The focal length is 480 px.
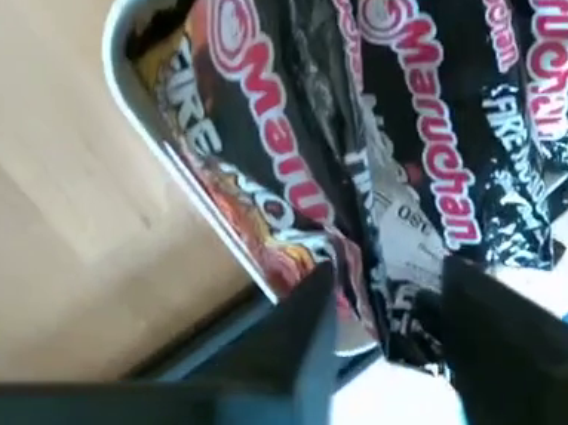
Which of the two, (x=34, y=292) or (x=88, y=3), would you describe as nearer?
(x=88, y=3)

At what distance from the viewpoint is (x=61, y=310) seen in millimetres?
209

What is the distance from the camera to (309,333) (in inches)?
2.79

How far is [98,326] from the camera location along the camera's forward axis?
0.707 ft

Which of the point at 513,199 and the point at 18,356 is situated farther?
the point at 18,356

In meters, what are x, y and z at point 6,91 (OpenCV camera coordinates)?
(-0.098, -0.043, 0.182)

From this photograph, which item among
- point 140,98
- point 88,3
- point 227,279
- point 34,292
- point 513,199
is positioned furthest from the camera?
point 227,279

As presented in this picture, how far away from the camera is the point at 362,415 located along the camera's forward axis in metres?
0.266

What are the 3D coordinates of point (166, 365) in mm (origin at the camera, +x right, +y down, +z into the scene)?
(-52, 69, 227)

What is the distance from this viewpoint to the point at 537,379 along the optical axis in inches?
2.32

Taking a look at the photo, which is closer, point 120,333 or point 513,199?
point 513,199

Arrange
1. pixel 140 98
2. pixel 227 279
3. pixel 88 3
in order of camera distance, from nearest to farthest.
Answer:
pixel 140 98, pixel 88 3, pixel 227 279

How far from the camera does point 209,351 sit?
0.727 feet

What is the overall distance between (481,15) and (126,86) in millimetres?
92

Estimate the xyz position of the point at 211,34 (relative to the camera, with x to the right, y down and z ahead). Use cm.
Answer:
(-1.4, -3.6, 10.1)

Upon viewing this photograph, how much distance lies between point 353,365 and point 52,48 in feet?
0.642

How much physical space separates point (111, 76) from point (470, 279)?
0.306 ft

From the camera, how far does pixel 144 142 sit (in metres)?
0.202

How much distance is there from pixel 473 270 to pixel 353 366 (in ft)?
0.557

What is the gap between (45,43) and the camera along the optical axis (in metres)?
0.182

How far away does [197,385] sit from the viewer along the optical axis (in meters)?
0.037

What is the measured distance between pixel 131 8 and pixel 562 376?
0.382ft

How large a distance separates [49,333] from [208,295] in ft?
0.214
